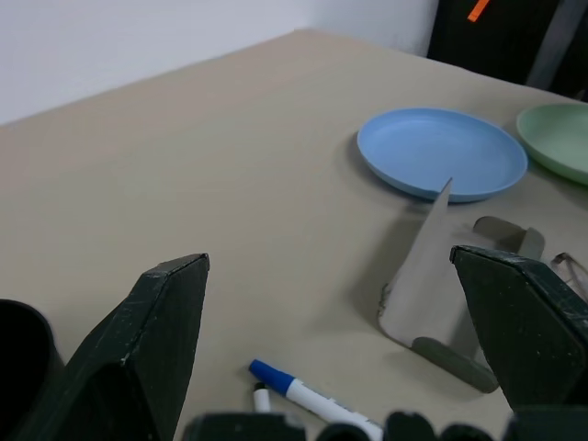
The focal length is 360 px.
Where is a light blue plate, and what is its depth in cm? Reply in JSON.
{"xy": [415, 147], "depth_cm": 43.6}
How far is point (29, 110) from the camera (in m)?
0.536
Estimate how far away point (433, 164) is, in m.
0.412
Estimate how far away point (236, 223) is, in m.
0.352
